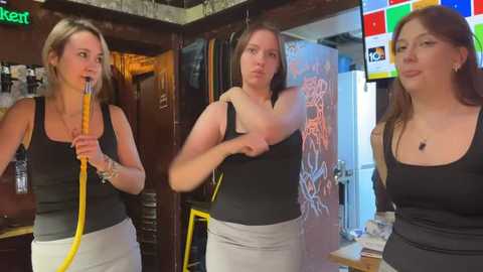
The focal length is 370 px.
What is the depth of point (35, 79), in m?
2.518
